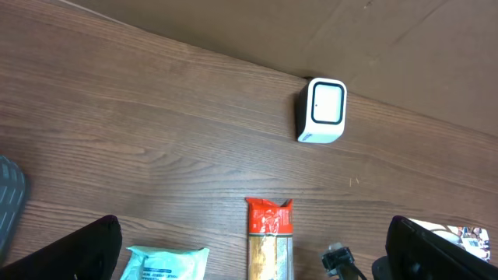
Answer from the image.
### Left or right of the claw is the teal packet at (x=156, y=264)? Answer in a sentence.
The answer is left.

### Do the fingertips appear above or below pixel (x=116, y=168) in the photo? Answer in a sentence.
The fingertips appear below pixel (x=116, y=168) in the photo.

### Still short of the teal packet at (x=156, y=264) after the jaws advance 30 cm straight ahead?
no

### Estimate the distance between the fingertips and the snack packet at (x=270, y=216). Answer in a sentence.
The fingertips are 41.9 cm from the snack packet at (x=270, y=216).

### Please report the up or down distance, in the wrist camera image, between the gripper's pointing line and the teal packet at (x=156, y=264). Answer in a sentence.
The teal packet at (x=156, y=264) is 28.3 cm down.

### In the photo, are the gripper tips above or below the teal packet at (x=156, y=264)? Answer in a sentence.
The gripper tips appear above the teal packet at (x=156, y=264) in the photo.

